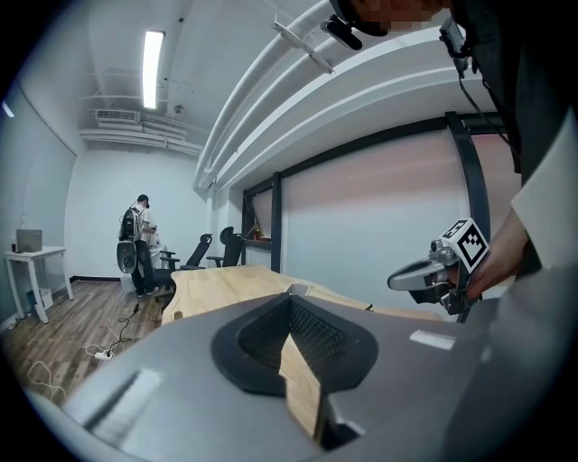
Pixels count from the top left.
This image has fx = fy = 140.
Q: Which one is closer to the lens, the point at <389, 219> or the point at <214, 189>, in this image?
A: point at <389, 219>
Q: Relative to the camera, is the point at <169, 215> farther off than the point at <280, 141>? Write 1 for yes and 0 for no.
A: 1
Q: Find the distance between the point at <351, 161> and the camera. Give it in m. Round it.
A: 1.0
Q: From the viewpoint of this shot, is the point at <301, 193> under 2 meters away? Write 1 for yes and 0 for no.
A: 1
Q: Depth reading at the point at <256, 242>, in m? Round it.
A: 2.0
Q: Could you work out the distance between the point at <280, 141> and the point at <389, 219>, in m? Round it.
A: 1.1
